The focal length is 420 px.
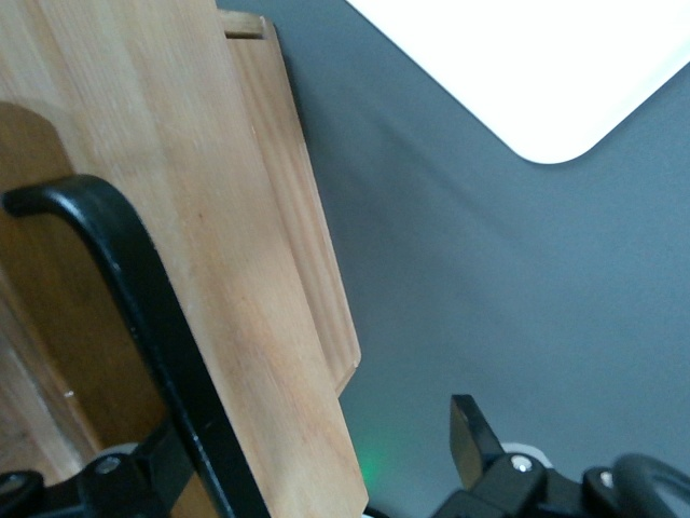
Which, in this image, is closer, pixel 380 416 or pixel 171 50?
pixel 171 50

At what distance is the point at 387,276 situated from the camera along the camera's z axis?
401 mm

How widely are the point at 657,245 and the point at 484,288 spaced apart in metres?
0.13

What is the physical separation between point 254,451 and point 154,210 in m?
0.11

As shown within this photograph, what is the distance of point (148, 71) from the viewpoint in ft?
0.48

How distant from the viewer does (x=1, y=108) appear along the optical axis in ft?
0.36

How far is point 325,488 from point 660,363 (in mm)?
279

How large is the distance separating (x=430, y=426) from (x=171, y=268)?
1.277ft

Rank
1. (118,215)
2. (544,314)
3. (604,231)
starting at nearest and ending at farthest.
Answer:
1. (118,215)
2. (604,231)
3. (544,314)

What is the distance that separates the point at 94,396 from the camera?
13.1 cm

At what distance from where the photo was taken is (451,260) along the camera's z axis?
14.37 inches

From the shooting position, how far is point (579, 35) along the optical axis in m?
0.26

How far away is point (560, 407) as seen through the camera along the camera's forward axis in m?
0.38

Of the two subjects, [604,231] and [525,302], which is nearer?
[604,231]

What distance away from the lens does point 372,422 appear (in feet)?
1.63

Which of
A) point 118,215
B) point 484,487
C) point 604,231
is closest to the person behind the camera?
point 484,487

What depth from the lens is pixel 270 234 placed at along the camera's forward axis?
20.2 centimetres

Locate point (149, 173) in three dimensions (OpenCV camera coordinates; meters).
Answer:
(-0.070, -0.030, 0.145)

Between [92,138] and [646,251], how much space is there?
1.118 feet

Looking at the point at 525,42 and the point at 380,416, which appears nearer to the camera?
the point at 525,42

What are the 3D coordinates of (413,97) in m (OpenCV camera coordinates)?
(0.049, -0.126, 0.322)

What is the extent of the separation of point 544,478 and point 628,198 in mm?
265

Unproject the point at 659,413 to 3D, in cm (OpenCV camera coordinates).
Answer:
(25.7, 12.8, 34.1)
